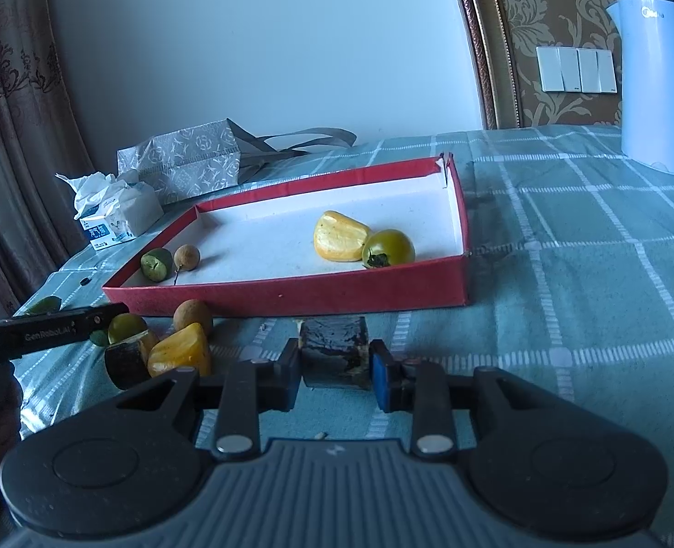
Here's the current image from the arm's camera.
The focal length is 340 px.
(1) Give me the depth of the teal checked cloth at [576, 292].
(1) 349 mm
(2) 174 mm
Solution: 2
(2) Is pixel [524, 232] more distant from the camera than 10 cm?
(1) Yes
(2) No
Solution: 1
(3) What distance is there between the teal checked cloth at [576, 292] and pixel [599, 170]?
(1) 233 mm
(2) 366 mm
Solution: 1
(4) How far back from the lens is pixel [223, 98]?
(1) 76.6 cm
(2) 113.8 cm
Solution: 1
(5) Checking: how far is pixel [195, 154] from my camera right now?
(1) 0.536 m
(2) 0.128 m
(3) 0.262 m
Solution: 1
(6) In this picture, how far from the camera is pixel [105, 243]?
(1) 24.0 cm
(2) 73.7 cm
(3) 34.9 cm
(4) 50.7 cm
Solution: 4
